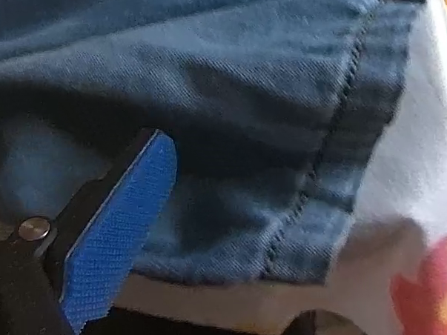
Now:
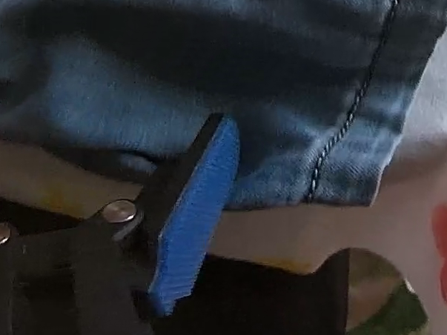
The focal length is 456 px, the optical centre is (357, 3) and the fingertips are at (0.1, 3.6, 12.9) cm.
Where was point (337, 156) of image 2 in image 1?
[292, 236]
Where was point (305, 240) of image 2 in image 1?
[267, 309]
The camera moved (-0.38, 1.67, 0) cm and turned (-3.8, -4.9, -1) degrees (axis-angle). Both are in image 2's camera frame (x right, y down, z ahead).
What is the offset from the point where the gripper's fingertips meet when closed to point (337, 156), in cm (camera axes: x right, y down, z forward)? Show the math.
In image 1: (292, 236)
Lens distortion: too large to triangulate
Depth ≈ 11.5 cm
Right of the camera = (x - centre x) · depth / focal length = (337 - 357) · 11.5 / 456 = -0.5 cm
Down from the camera = (y - centre y) · depth / focal length = (156 - 3) · 11.5 / 456 = 3.9 cm
Offset = (right, down, depth) - fingertips = (-0.5, 3.9, 11.5) - (0.1, 3.6, 12.9) = (-0.6, 0.3, -1.4) cm
Between the fingers? yes
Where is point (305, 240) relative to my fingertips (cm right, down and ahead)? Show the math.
In image 1: (267, 309)
Lens distortion: too large to triangulate
Depth ≈ 15.5 cm
Right of the camera ≈ -2.0 cm
Down from the camera ≈ 9.0 cm
Offset = (right, down, depth) - fingertips = (-2.0, 9.0, 15.5) - (0.1, 3.6, 12.9) = (-2.1, 5.4, 2.6) cm
Between the fingers? no
